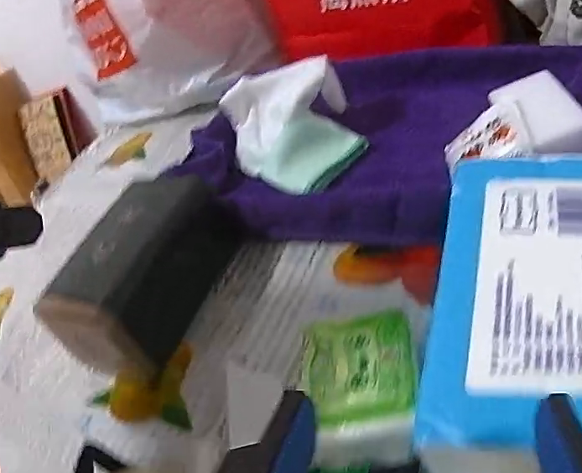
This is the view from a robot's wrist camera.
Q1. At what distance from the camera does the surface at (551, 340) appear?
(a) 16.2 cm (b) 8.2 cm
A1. (a)

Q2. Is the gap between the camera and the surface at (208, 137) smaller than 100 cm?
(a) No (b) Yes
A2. (b)

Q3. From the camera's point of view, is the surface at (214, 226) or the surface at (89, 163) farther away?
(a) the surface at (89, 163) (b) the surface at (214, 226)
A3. (a)

